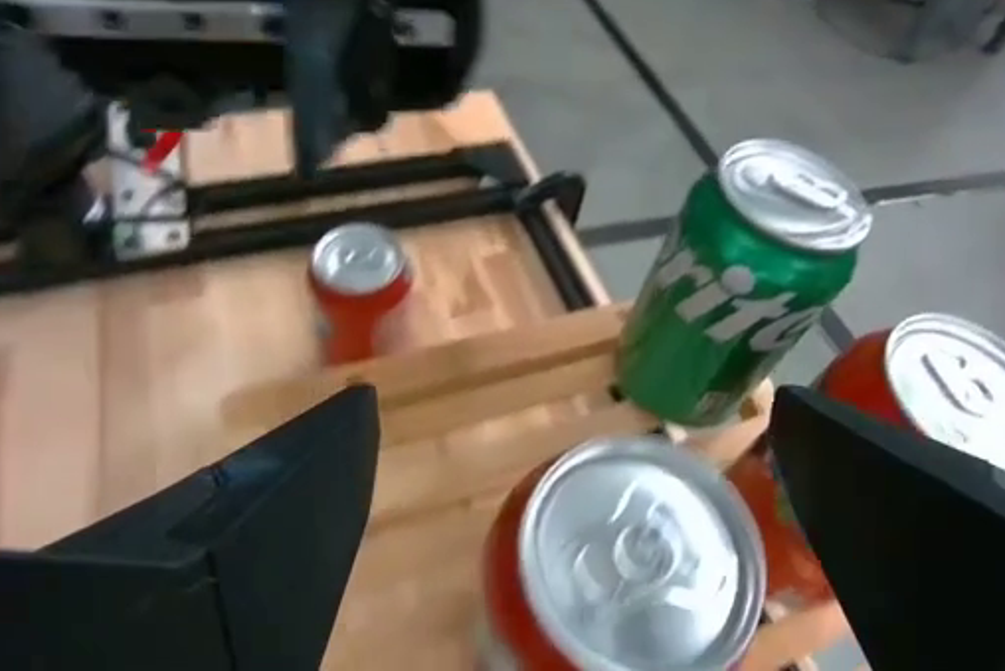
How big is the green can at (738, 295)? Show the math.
Physical size ≈ 12.8 cm
Endpoints: (675, 423), (811, 152)
Size in pixels = √((811 - 675)² + (423 - 152)²) = 303 px
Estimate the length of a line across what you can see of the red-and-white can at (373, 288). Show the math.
Physical size ≈ 5.8 cm
Endpoints: (316, 299), (411, 281)
Size in pixels = √((411 - 316)² + (299 - 281)²) = 97 px
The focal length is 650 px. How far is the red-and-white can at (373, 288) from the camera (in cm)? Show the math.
Depth = focal length × physical size / size in pixels = 650 × 5.8 / 97 = 38.9 cm
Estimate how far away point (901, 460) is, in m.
0.076
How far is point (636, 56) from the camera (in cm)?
246.0
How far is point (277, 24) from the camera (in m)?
0.188
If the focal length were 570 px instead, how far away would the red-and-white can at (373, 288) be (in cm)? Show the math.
Depth = focal length × physical size / size in pixels = 570 × 5.8 / 97 = 34.1 cm
